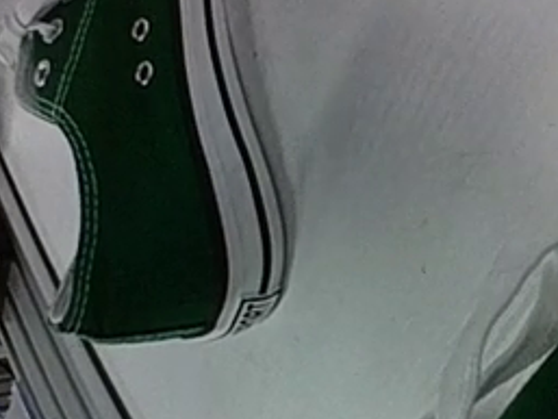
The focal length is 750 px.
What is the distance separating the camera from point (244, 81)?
0.273 meters

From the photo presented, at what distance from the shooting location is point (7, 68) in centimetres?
28.2

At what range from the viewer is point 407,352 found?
21.1 cm

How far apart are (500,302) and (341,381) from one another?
0.226 feet

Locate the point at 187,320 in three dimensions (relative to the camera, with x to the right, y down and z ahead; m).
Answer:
(-0.030, 0.035, 0.240)

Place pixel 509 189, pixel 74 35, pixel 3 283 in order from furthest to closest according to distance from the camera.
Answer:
pixel 3 283
pixel 74 35
pixel 509 189

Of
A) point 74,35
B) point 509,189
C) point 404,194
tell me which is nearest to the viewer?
point 509,189

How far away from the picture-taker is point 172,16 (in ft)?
0.853

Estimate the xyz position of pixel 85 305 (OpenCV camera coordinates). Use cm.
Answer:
(-5.9, 2.8, 22.1)

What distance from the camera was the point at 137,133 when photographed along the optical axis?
9.70 inches

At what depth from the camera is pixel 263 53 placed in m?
0.264

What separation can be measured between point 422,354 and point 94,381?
0.223 meters

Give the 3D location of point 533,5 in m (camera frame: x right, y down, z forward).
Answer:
(0.062, -0.053, 0.176)

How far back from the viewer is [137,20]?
25.8 centimetres

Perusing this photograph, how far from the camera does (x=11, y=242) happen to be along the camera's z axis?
0.457m

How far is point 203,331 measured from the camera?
0.249m

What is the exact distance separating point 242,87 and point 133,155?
0.052 metres

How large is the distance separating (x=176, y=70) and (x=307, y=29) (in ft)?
0.154

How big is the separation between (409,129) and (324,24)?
0.170 ft

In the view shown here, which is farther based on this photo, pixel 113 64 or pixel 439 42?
pixel 113 64

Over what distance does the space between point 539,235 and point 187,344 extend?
6.89 inches

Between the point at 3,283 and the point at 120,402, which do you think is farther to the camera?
the point at 3,283
